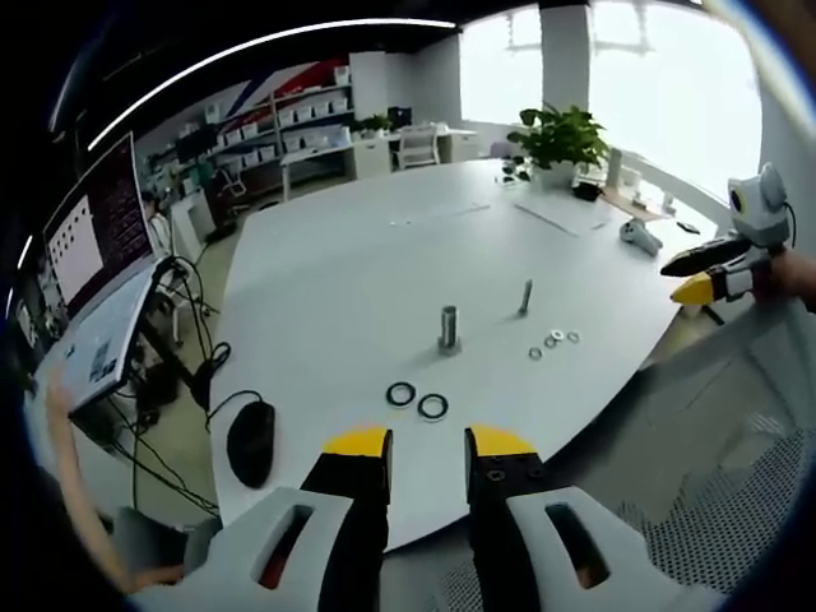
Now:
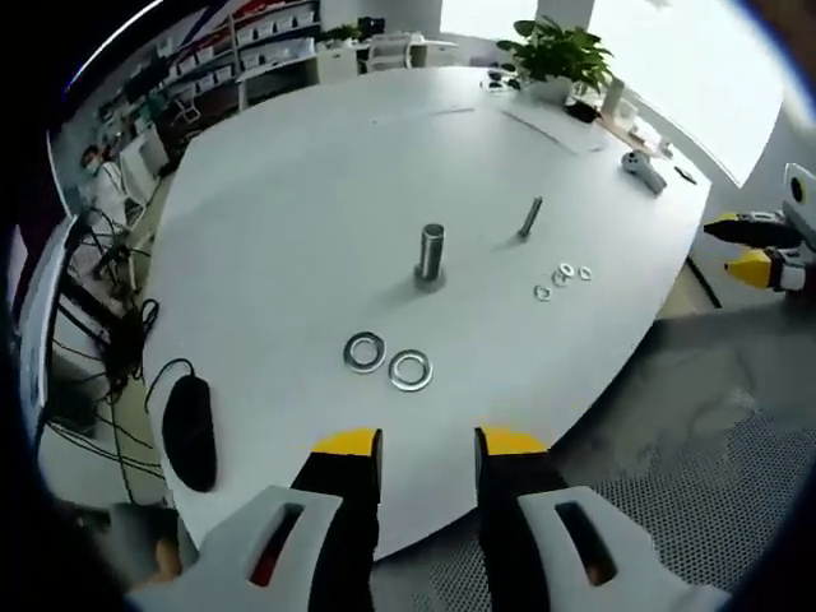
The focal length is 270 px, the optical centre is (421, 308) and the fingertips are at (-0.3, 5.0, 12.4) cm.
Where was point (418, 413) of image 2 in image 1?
[439, 437]
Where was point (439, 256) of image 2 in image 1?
[454, 329]
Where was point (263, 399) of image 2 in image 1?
[319, 423]
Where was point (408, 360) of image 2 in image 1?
[433, 400]
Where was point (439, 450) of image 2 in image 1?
[451, 464]
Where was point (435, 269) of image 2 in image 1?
[452, 339]
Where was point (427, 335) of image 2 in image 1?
[448, 385]
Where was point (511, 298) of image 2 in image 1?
[513, 359]
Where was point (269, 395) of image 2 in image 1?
[325, 420]
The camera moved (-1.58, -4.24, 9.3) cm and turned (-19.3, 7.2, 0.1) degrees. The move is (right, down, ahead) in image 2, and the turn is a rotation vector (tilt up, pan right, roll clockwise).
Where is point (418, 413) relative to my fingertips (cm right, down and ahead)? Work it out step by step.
Same point in image 1: (439, 437)
Lens distortion: too large to triangulate
Depth ≈ 20.6 cm
Right of the camera ≈ -0.2 cm
Down from the camera ≈ 8.5 cm
Offset = (right, down, depth) - fingertips = (-0.2, 8.5, 20.6) - (-0.3, 5.0, 12.4) = (0.1, 3.5, 8.2) cm
Between the fingers? no
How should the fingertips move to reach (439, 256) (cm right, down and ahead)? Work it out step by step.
Same point in image 1: (454, 329)
Lens distortion: small
With the camera's turn undone = (454, 329) rotated by (19.3, -7.2, -0.1) degrees = (420, 236)
Shift in y = 236 - 256 = -20 px
Pixels from centre = 236 - 308 = -72 px
Depth = (focal length × move down - pixels from centre × move ahead) / shift = (270 × (-4.24) - (-72) × 9.3) / (-20) = (-1144.8 - (-669.6)) / (-20) = -475.2 / (-20) = 23.8 cm
Right of the camera = (x - centre x) × depth / focal length = (439 - 421) × 23.8 / 270 = 1.6 cm
Down from the camera = (y - centre y) × depth / focal length = (256 - 308) × 23.8 / 270 = -4.6 cm
Offset = (right, down, depth) - fingertips = (1.6, -4.6, 23.8) - (-0.3, 5.0, 12.4) = (1.9, -9.6, 11.4) cm
Between the fingers? no
